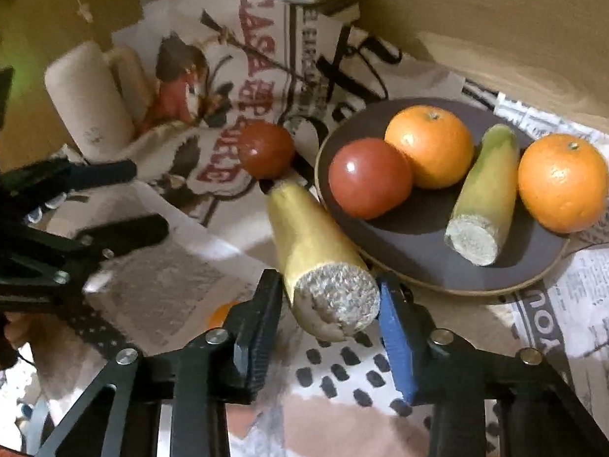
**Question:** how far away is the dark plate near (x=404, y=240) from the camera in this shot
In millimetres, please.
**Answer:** It's about 179 millimetres away.

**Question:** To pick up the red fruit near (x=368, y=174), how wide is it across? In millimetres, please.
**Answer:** Something like 47 millimetres.

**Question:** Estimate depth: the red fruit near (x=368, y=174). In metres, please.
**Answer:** 0.16 metres from the camera.

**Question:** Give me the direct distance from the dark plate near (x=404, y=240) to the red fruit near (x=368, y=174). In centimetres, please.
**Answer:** Around 5 centimetres.

